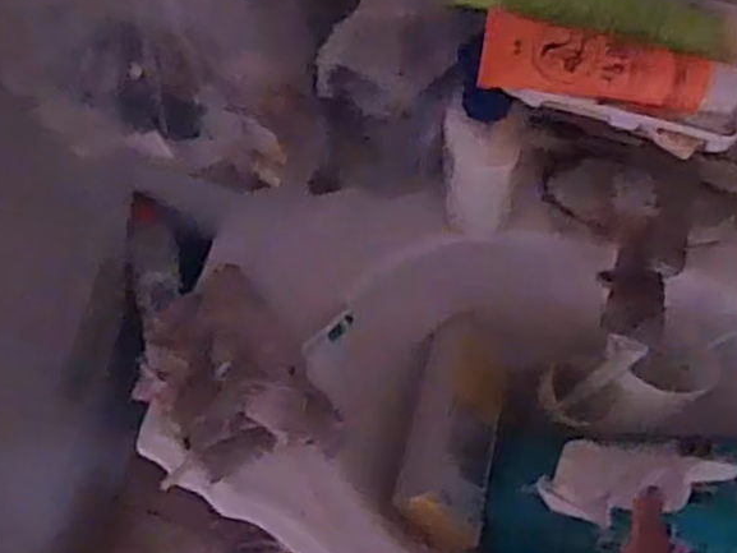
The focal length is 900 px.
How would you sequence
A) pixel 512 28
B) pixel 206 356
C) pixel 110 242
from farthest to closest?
pixel 110 242
pixel 206 356
pixel 512 28

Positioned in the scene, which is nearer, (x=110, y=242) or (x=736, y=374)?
(x=736, y=374)

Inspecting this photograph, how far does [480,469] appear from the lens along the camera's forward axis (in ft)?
2.314

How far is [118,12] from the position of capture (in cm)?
47.5

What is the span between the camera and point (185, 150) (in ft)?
1.837

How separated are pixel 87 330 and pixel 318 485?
0.531 m

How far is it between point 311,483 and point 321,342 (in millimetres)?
101

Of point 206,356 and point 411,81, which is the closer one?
point 411,81

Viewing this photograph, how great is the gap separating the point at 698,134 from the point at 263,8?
0.255 m

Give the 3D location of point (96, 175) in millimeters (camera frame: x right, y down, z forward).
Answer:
(-304, -113, 996)

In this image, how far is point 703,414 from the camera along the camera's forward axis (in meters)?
0.707

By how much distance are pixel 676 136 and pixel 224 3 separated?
10.43 inches

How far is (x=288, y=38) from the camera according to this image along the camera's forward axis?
515 millimetres

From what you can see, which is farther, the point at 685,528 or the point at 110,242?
the point at 110,242

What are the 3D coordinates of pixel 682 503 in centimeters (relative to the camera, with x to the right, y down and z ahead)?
(21.2, 15.3, 61.5)

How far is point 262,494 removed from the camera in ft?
2.115

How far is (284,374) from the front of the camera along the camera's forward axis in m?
0.623

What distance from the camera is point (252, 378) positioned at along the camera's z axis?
617mm

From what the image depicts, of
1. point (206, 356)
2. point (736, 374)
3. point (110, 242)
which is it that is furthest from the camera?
point (110, 242)

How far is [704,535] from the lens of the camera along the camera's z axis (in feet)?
2.033

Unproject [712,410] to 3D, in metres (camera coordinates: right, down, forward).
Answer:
(0.265, 0.103, 0.703)

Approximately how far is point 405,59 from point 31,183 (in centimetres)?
51.6

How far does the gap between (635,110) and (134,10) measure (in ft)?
0.919
